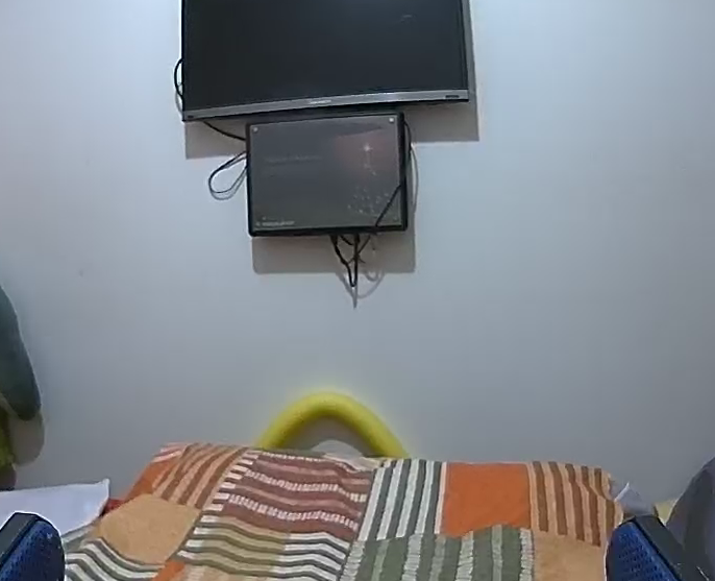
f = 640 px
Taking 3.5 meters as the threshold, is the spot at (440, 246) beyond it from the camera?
No
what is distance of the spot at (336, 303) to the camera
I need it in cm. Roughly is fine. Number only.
165
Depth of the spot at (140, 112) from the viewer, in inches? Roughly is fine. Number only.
66
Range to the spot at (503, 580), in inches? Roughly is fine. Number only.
25
